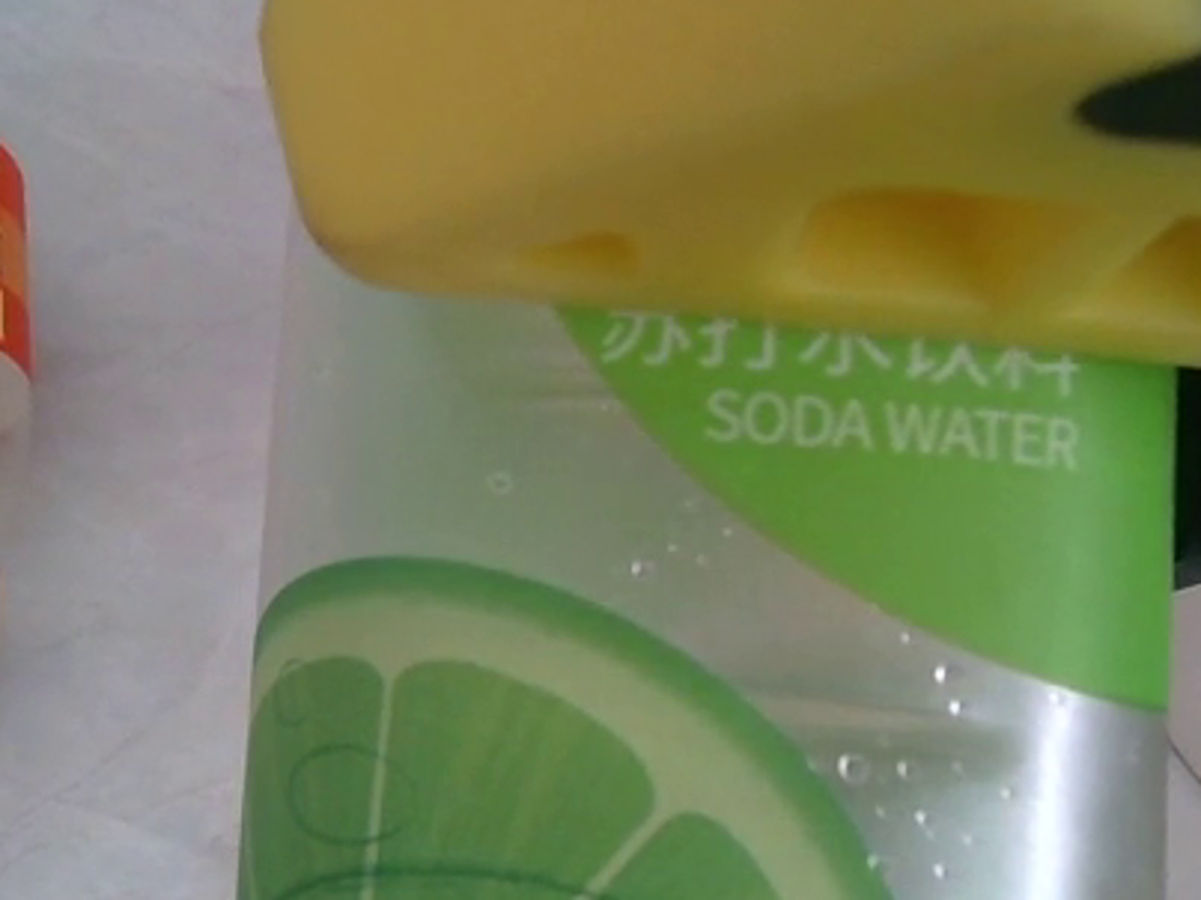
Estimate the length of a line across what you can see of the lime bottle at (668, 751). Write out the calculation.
True size ≈ 4.8 cm
Endpoints: (252, 737), (1161, 768)
Size in the image = √((1161 − 252)² + (768 − 737)²) = 910 px
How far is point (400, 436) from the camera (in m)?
0.059
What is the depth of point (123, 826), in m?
0.293
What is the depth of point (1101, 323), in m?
0.052
